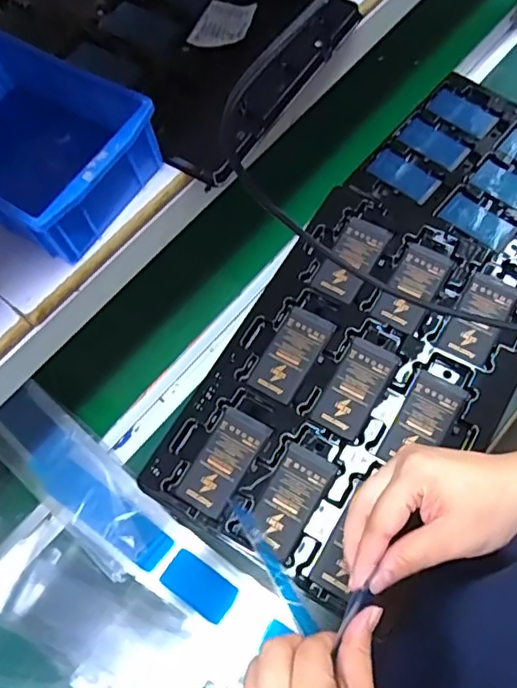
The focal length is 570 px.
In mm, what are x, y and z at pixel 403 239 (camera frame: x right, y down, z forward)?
(130, -93, 514)

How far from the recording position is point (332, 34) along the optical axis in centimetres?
53.8

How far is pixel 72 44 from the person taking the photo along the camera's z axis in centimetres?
55.2

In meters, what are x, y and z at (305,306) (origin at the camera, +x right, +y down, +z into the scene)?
(0.041, -0.032, 0.501)

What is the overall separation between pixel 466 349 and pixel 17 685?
51.8cm

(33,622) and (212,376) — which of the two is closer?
(212,376)

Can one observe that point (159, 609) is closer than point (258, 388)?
No

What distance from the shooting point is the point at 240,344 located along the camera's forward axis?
49.0 cm

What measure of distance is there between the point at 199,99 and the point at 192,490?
343mm

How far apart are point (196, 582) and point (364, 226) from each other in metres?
0.378

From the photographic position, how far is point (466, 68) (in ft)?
2.727

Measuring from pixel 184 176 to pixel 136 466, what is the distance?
303mm

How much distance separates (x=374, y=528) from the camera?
0.323m

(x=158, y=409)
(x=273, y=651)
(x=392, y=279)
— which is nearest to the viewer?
(x=273, y=651)

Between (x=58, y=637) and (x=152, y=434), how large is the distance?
217mm

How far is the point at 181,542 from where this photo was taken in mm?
570

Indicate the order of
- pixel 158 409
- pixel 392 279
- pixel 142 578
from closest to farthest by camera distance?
pixel 392 279 → pixel 142 578 → pixel 158 409

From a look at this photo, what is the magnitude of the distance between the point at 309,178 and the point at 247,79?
1.704 feet

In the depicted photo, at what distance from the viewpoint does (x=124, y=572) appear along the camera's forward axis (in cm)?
55.8

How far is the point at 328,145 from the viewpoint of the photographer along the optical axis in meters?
0.770

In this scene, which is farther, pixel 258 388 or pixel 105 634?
pixel 105 634

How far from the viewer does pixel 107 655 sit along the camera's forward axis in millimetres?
541

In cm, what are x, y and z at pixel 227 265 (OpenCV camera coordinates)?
(-3.5, -9.0, 67.5)
